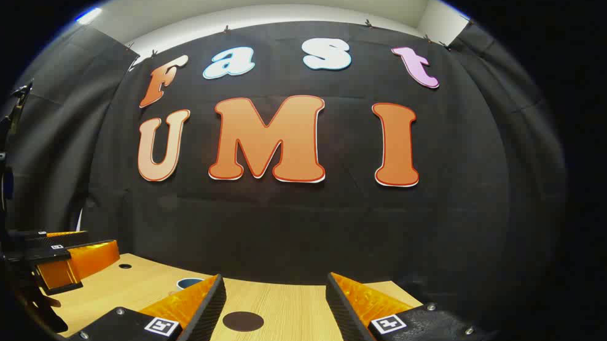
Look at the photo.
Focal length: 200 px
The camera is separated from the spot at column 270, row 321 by 12 inches.
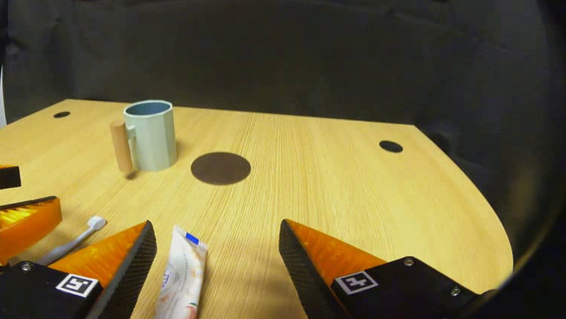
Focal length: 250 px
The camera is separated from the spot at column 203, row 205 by 11 inches.
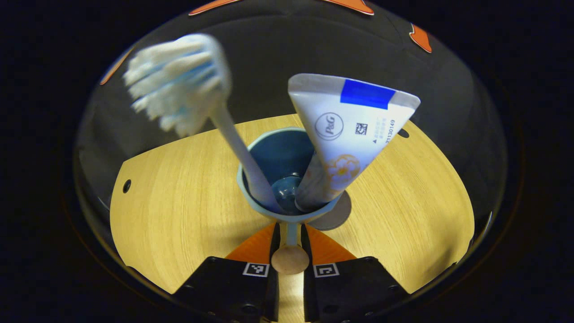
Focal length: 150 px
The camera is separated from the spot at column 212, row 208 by 10 inches.
